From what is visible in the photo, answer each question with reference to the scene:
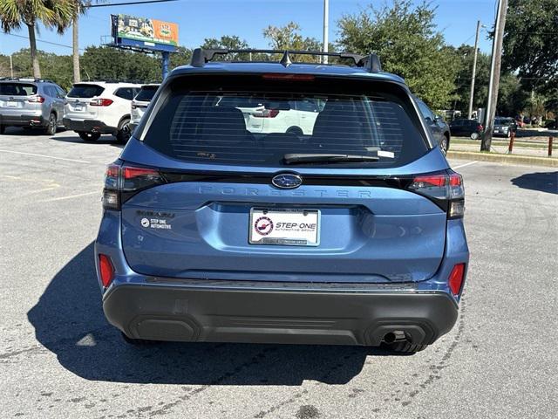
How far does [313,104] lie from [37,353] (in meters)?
2.40

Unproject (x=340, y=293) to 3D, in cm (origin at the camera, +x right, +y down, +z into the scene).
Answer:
(30, 41, 255)

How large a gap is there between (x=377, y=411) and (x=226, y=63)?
7.06 feet

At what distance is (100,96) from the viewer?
51.4 ft

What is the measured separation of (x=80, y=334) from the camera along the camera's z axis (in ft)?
12.1

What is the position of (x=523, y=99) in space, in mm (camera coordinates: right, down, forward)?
(36401, -16416, 77438)

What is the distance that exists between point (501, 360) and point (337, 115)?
2.01 meters

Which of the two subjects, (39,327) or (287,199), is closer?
(287,199)

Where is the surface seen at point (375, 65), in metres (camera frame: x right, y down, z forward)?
(0.56, -0.84, 3.02)

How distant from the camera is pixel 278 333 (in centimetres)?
263

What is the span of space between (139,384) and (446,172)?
2133 mm

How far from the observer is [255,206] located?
8.42ft

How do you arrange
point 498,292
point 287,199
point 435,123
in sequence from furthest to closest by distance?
point 435,123 > point 498,292 > point 287,199

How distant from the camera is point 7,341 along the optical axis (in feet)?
11.7

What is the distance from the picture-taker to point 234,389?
10.00ft

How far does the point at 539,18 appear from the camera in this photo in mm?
38844

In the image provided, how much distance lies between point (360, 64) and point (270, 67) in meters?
1.02

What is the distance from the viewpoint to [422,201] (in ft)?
8.62

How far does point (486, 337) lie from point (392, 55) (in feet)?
63.4

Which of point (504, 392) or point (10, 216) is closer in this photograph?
point (504, 392)

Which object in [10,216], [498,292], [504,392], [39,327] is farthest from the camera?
[10,216]

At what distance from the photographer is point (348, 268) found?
2.59 meters
